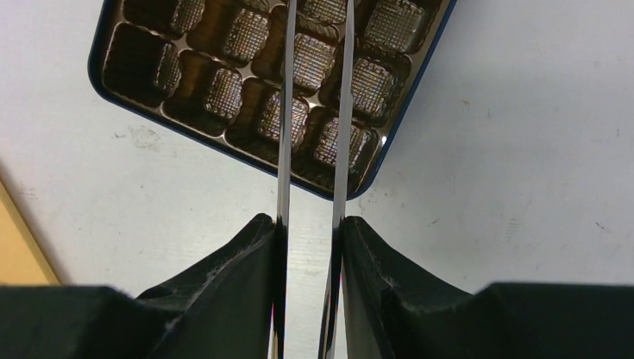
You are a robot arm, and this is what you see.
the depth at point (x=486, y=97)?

Roughly 24 centimeters.

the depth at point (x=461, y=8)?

Roughly 24 centimeters.

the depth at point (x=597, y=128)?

Roughly 24 centimeters.

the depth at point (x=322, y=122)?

Roughly 26 centimeters.

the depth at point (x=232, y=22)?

Roughly 25 centimeters.

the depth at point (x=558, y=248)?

Roughly 25 centimeters.

